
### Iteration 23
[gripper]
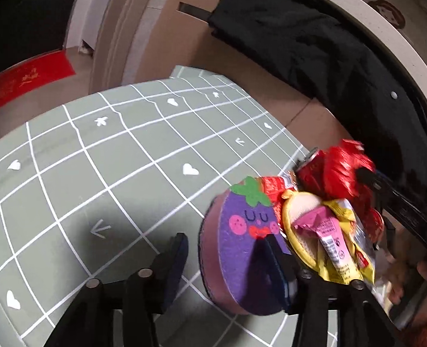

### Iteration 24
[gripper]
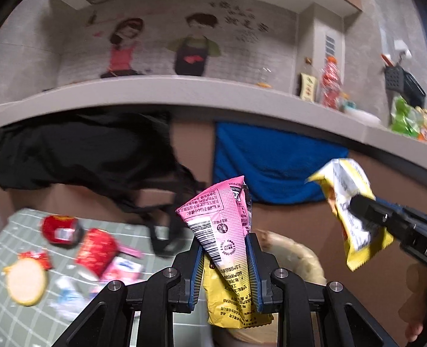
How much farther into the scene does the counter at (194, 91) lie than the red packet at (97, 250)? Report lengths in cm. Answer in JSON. {"answer_cm": 6.4}
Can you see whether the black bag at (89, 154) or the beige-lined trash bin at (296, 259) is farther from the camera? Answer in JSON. {"answer": "beige-lined trash bin"}
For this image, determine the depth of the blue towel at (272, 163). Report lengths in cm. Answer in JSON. {"answer_cm": 38.5}
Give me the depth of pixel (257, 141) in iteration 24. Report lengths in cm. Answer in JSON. {"answer_cm": 36.9}
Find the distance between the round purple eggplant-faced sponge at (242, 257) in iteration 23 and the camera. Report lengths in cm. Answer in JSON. {"answer_cm": 10.8}
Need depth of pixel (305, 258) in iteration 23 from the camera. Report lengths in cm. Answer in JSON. {"answer_cm": 14.4}
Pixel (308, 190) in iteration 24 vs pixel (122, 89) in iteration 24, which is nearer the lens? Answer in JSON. {"answer": "pixel (122, 89) in iteration 24"}
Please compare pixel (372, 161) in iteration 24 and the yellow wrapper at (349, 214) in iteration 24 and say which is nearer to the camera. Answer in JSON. {"answer": "yellow wrapper at (349, 214) in iteration 24"}
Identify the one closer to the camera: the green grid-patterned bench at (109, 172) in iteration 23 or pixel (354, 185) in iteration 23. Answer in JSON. {"answer": "green grid-patterned bench at (109, 172) in iteration 23"}
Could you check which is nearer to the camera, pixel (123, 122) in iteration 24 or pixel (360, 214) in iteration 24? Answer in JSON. {"answer": "pixel (360, 214) in iteration 24"}
